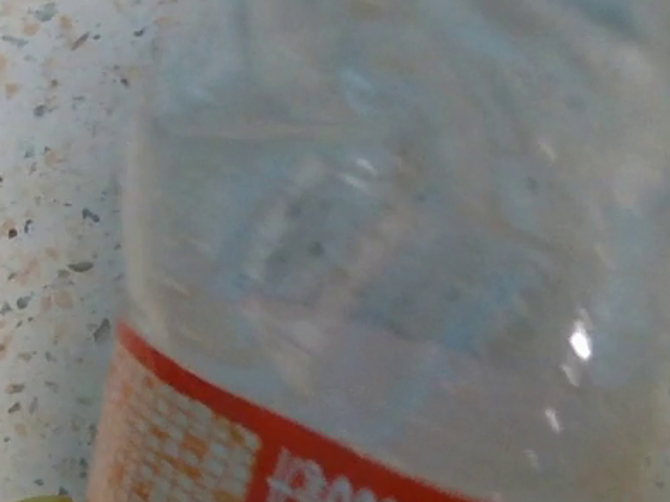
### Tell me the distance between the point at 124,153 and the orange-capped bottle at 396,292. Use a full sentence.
The vector from the point at 124,153 to the orange-capped bottle at 396,292 has a length of 52 mm.

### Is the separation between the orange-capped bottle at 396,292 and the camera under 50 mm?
no

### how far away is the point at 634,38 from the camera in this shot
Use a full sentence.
The point at 634,38 lies at roughly 109 mm from the camera.

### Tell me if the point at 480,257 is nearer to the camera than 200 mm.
yes

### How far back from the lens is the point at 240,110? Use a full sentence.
The point at 240,110 appears at a camera distance of 110 mm.

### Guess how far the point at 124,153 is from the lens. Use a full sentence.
The distance from the camera to the point at 124,153 is 114 mm.

